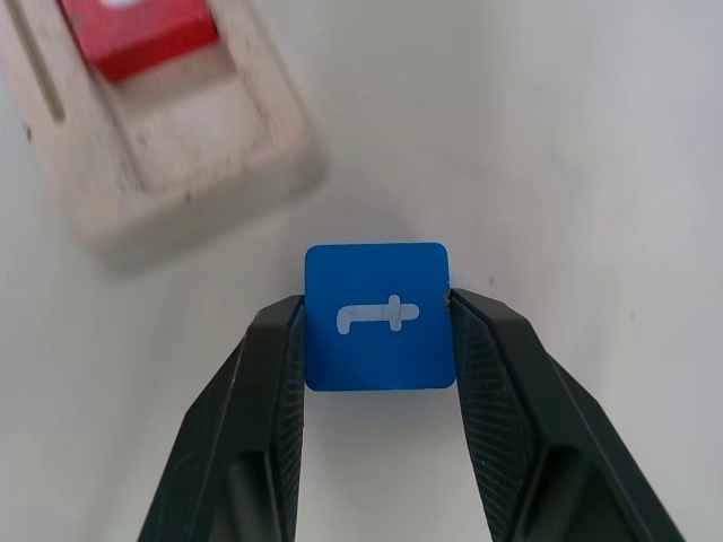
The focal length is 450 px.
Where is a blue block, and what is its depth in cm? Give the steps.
Pixel: (377, 315)
Edges: (377, 244), (380, 388)
Apparent size = √((380 − 377)² + (388 − 244)²) = 144 px
Real size ≈ 3.1 cm
Distance = focal length × real size / apparent size = 450 × 3.1 / 144 = 9.7 cm
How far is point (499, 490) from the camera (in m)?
0.069
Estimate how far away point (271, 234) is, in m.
0.108
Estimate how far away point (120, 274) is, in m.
0.103
